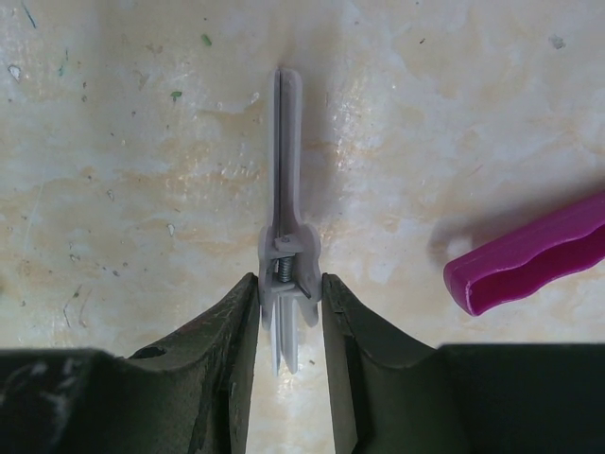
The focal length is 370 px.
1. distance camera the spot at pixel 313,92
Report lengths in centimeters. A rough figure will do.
15 centimeters
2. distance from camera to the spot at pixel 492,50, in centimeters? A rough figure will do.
14 centimeters
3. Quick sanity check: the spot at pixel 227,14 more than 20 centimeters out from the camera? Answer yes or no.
No
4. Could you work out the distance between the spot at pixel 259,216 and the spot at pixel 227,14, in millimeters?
82 millimeters
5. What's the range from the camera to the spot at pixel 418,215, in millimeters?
175 millimeters
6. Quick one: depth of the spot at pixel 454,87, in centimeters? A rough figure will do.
15 centimeters
